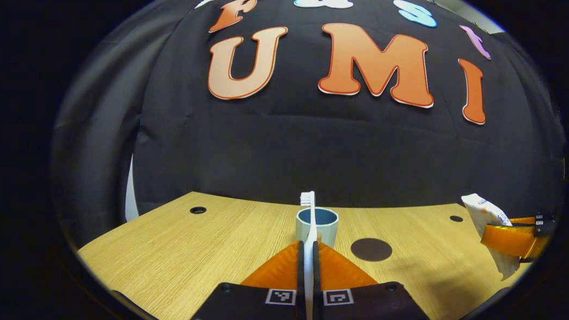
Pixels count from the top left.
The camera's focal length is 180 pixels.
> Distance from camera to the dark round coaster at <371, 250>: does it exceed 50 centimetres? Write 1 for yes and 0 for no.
0
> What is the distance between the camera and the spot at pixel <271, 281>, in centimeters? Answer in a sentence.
The spot at pixel <271, 281> is at a depth of 7.4 centimetres.
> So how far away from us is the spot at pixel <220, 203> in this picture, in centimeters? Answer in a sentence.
The spot at pixel <220, 203> lies at roughly 54.6 centimetres from the camera.
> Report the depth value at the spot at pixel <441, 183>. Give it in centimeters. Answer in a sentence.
From the lens, the spot at pixel <441, 183> is about 44.5 centimetres away.
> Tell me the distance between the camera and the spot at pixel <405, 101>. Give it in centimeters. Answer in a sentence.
The distance from the camera to the spot at pixel <405, 101> is 41.0 centimetres.
